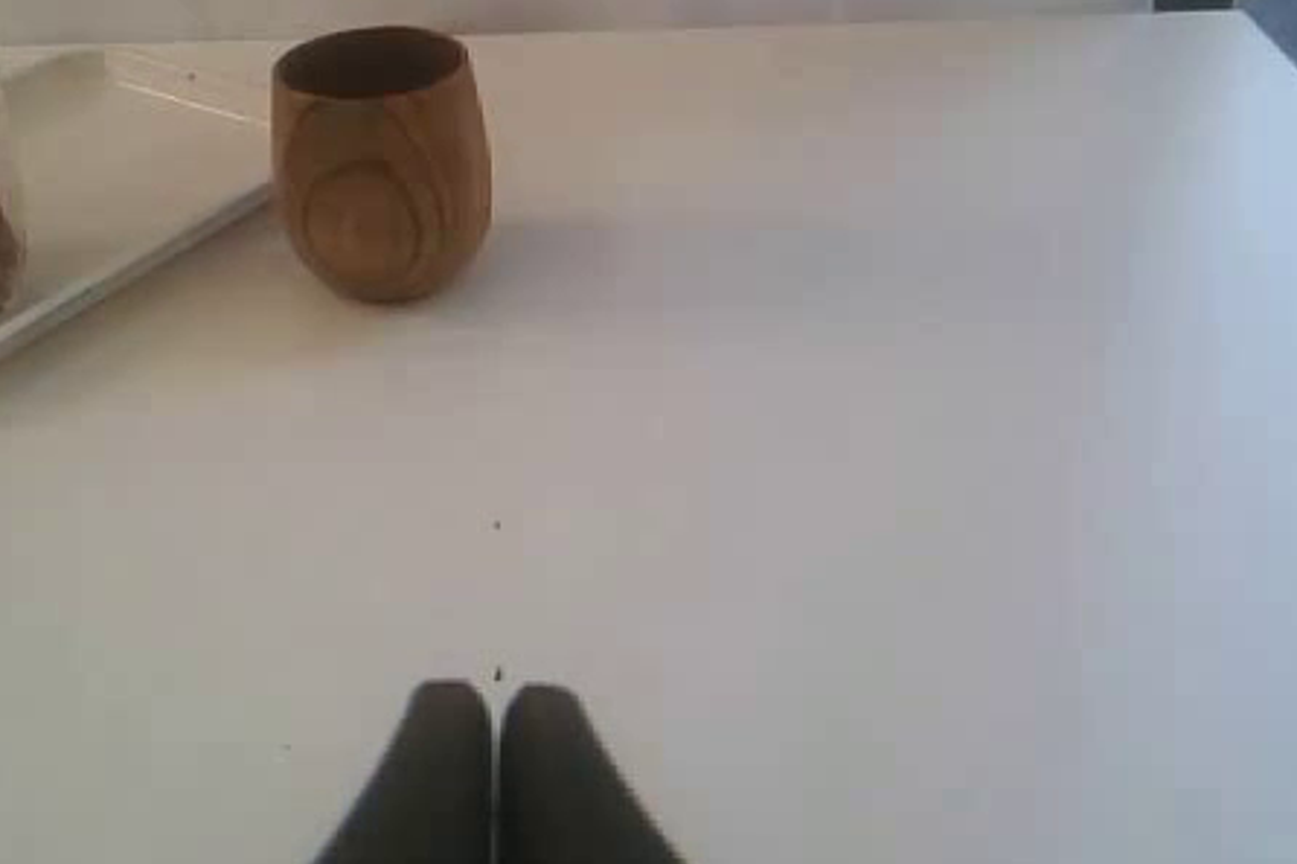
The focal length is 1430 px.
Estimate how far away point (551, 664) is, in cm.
33.7
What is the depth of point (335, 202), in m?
0.453
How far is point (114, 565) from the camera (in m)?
0.378
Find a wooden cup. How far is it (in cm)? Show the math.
Pixel: (376, 164)
Edges: (380, 27), (380, 304)
Size in pixels = 304 - 27 = 277 px
True size ≈ 9.1 cm
Distance from the camera = focal length * true size / size in pixels = 1430 * 9.1 / 277 = 47.0 cm
